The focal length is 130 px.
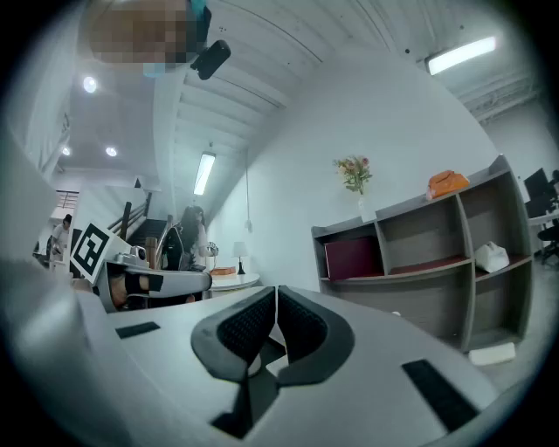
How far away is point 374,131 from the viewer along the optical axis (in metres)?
0.555

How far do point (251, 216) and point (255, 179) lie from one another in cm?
49.4

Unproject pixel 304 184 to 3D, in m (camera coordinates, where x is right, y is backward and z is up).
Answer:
(0.197, -0.973, 0.283)

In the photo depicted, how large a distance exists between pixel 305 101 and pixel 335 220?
1.252 m

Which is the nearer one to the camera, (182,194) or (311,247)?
(311,247)

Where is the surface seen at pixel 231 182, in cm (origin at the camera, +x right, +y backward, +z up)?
(-96.3, -259.5, 82.7)

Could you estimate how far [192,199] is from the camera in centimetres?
353.9

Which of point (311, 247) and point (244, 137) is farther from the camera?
point (244, 137)

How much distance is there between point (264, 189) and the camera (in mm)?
1470

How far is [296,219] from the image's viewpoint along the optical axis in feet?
3.293

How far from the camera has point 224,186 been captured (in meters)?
2.990

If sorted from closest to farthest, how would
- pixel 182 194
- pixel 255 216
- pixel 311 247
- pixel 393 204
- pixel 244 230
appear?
pixel 393 204 → pixel 311 247 → pixel 255 216 → pixel 244 230 → pixel 182 194

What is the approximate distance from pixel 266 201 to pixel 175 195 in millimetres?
3422

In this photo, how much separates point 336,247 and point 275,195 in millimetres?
874

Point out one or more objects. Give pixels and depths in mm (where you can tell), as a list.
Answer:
- shelf (410, 300)
- round table (232, 280)
- book (354, 258): 509 mm
- lamp (239, 253): 1516 mm

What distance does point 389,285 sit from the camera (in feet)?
1.459

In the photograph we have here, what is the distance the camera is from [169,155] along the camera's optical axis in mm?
1962

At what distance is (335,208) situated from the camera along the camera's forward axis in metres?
0.740
